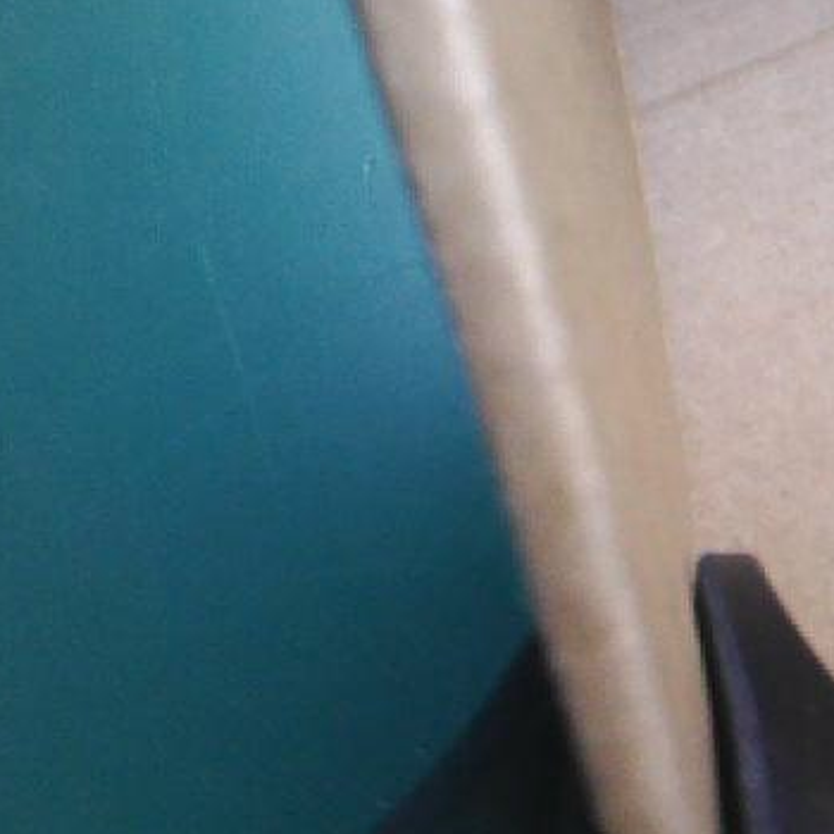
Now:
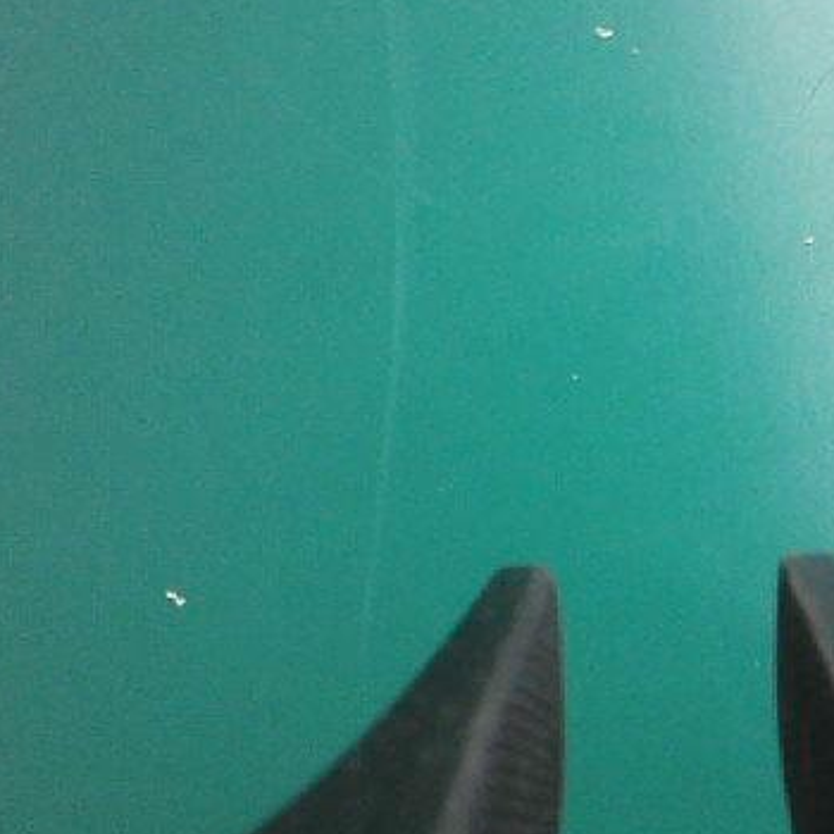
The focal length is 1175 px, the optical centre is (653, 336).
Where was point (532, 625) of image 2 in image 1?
on the gripper
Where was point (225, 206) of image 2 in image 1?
out of view
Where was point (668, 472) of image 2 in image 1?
out of view
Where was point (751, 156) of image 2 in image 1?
out of view
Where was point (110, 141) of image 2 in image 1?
out of view
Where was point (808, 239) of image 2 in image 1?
out of view
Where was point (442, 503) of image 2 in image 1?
out of view
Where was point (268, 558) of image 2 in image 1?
out of view
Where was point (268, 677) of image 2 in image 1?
out of view
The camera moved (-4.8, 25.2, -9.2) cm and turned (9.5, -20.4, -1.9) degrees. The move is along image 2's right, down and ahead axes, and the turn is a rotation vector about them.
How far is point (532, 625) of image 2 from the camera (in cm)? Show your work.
Match in image 1: it moves with the camera, so can't triangulate
Depth ~ 10.1 cm
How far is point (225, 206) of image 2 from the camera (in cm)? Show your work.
Match in image 1: out of view, so can't triangulate
Depth ~ 38.7 cm
